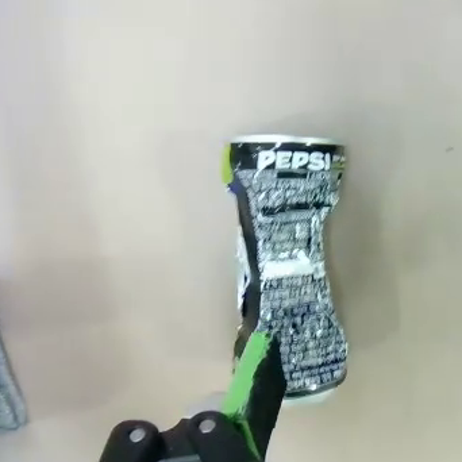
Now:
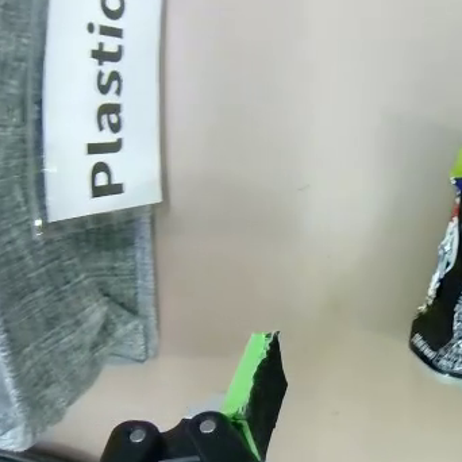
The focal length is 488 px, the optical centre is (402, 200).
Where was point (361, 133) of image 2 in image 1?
[139, 158]
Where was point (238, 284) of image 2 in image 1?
[71, 337]
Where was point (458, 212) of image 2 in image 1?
[240, 221]
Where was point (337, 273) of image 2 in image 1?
[153, 308]
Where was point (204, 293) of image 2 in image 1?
[46, 353]
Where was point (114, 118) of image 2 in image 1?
out of view
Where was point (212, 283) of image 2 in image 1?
[49, 341]
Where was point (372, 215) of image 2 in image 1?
[169, 241]
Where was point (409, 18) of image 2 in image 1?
[164, 27]
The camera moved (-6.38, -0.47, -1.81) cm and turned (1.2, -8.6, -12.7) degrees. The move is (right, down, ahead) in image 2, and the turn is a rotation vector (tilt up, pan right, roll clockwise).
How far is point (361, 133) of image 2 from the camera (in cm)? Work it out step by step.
Same point in image 1: (139, 158)
Lens distortion: too large to triangulate
Depth by eye: about 23.9 cm
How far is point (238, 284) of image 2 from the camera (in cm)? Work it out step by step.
Same point in image 1: (71, 337)
Lens distortion: too large to triangulate
Depth by eye: about 24.4 cm
